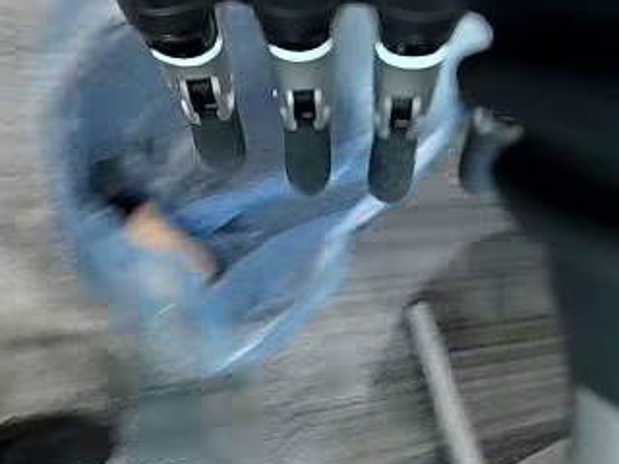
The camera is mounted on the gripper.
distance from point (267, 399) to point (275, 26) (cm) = 57.1
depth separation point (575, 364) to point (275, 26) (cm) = 4.9
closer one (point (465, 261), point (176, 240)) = point (176, 240)
